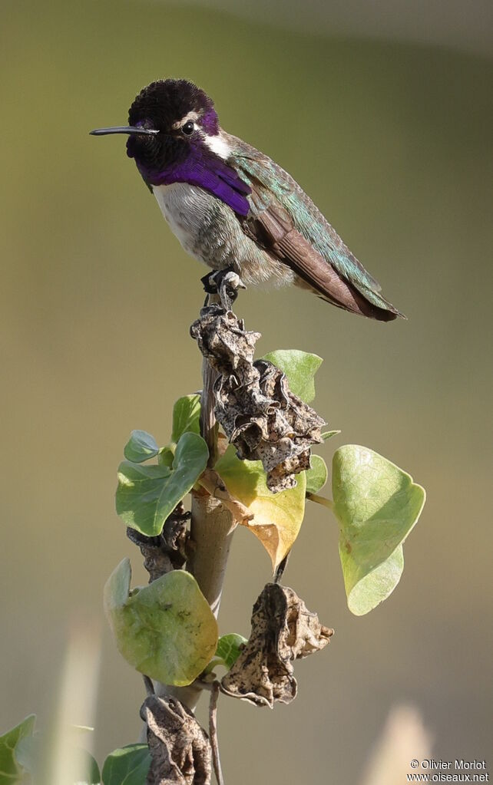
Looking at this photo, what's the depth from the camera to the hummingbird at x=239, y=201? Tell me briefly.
About 34.2 centimeters.
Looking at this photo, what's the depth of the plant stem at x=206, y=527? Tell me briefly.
About 27.8 centimeters.
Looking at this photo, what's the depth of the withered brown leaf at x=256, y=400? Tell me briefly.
About 26.0 centimeters.
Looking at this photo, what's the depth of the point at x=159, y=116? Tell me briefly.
About 33.4 centimeters.
